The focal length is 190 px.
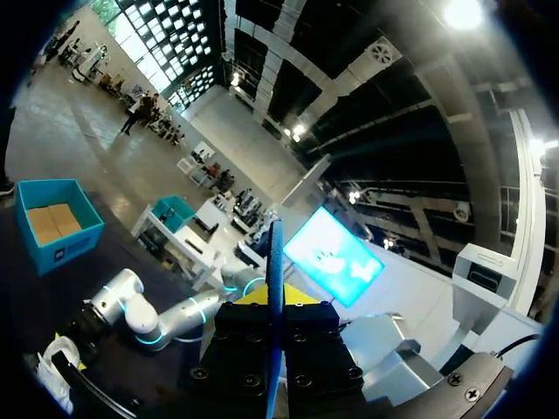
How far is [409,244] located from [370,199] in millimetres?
2875

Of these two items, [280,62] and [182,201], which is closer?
[182,201]

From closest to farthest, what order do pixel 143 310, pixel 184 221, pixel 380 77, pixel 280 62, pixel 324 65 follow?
pixel 143 310
pixel 184 221
pixel 380 77
pixel 324 65
pixel 280 62

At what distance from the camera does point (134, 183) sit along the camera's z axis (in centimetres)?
279.5

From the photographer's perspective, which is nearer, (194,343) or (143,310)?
(143,310)

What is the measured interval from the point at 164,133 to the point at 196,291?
28.272 feet

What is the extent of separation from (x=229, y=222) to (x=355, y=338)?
5.55 meters

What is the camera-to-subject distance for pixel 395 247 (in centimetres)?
747.7

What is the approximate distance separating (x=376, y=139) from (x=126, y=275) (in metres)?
6.44

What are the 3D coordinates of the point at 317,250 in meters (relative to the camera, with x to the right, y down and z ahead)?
(0.414, 0.391, 1.891)

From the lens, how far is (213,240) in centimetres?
362.8

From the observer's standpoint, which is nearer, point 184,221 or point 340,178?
point 184,221

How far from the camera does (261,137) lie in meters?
8.55

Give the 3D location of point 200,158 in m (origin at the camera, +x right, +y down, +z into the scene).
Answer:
(-3.509, -2.505, 7.575)

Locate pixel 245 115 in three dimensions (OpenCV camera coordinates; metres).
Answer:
(-1.630, -4.965, 8.313)

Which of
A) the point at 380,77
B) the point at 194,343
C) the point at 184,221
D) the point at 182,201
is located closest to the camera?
the point at 194,343

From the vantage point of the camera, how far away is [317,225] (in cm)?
191.5

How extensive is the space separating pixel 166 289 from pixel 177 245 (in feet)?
2.18

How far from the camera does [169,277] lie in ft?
2.75

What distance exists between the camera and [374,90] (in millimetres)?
3683

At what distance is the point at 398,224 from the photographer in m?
6.86

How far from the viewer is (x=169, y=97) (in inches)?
252.22

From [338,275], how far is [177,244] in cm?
159.8
